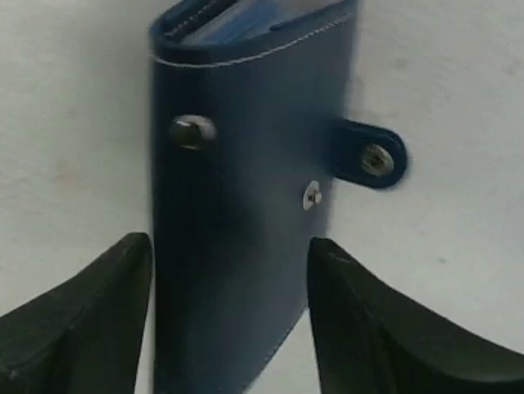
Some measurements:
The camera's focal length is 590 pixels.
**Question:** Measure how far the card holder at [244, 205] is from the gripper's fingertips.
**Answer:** 1.4 cm

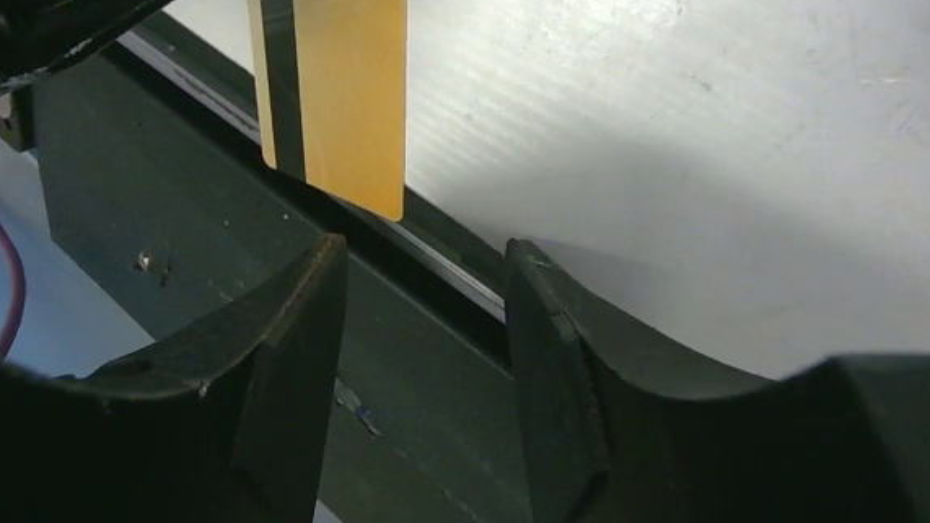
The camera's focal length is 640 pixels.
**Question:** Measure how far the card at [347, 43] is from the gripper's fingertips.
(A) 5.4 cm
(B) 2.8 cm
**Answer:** (A) 5.4 cm

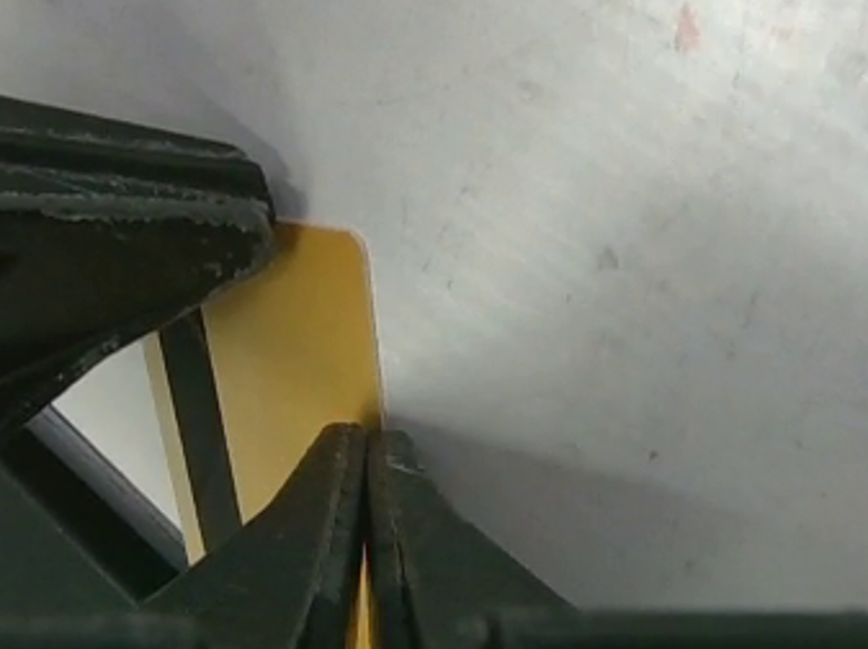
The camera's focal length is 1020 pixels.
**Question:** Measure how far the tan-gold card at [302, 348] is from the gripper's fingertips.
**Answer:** 1.8 cm

